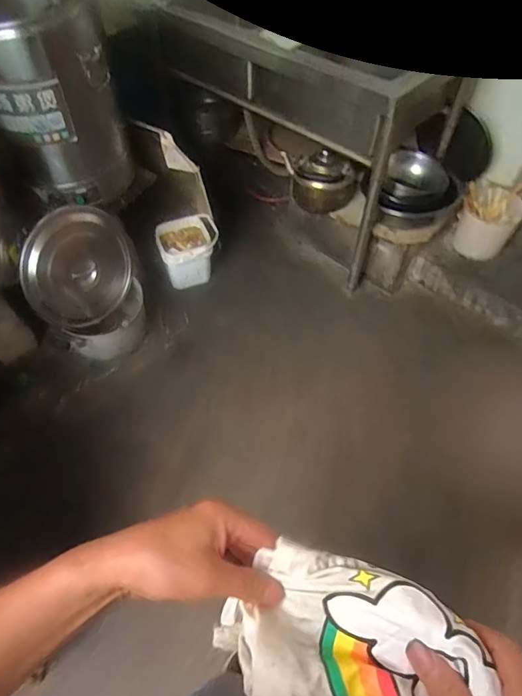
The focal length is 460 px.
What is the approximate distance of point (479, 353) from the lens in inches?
68.35

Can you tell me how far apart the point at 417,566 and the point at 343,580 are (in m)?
1.254

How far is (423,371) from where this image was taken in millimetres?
1713

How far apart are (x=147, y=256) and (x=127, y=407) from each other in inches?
25.47

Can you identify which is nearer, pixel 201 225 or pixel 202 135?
pixel 201 225

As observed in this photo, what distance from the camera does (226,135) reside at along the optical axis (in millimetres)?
2263

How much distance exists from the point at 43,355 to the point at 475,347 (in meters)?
1.666

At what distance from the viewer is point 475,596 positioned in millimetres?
1295

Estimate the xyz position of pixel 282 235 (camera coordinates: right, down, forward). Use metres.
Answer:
(0.085, -0.485, 2.114)

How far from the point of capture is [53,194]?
153.9cm

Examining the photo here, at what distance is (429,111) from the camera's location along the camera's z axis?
1.766 metres

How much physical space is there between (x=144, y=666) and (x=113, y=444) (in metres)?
0.721

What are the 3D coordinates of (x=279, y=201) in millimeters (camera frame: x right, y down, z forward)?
(72, -653, 2190)

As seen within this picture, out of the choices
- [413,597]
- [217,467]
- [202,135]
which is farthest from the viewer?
[202,135]

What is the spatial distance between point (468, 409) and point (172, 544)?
1.458 m

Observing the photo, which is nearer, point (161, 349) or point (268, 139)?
point (161, 349)

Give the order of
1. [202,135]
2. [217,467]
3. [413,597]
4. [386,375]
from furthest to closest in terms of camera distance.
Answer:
1. [202,135]
2. [386,375]
3. [217,467]
4. [413,597]

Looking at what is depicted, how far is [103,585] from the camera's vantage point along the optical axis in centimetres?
29.9

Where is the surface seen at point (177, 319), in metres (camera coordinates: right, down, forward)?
(-0.348, -0.111, 1.897)

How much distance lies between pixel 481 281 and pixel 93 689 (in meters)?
1.937

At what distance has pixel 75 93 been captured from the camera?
4.495 ft

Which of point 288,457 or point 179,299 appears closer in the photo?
point 288,457

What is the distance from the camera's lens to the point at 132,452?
158.0 centimetres
